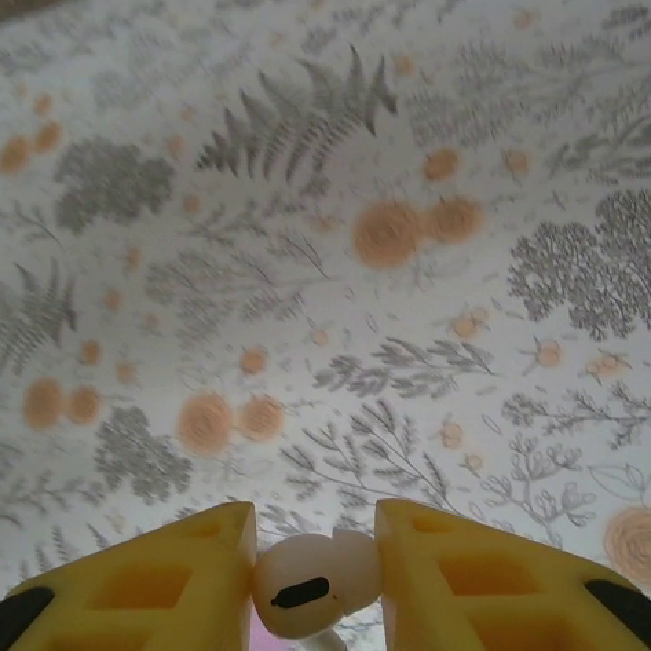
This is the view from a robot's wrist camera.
Looking at this frame, how far are the fingertips from the whitish earbud at (303, 591)?
1.2 centimeters
